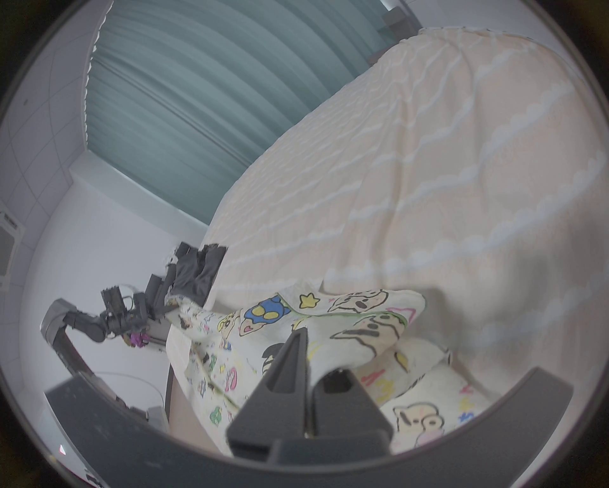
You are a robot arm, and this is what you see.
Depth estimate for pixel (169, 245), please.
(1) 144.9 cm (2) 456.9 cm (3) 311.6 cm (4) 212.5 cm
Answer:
(4) 212.5 cm
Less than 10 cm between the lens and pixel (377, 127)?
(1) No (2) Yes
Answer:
(1) No
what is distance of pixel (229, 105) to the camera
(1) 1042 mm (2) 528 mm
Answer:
(1) 1042 mm
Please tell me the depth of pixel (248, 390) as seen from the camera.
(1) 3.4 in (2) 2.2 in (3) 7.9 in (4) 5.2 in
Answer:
(3) 7.9 in
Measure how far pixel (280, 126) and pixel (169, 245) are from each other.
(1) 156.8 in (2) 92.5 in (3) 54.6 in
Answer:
(2) 92.5 in
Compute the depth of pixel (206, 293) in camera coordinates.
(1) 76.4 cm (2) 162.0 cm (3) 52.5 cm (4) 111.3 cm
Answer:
(3) 52.5 cm
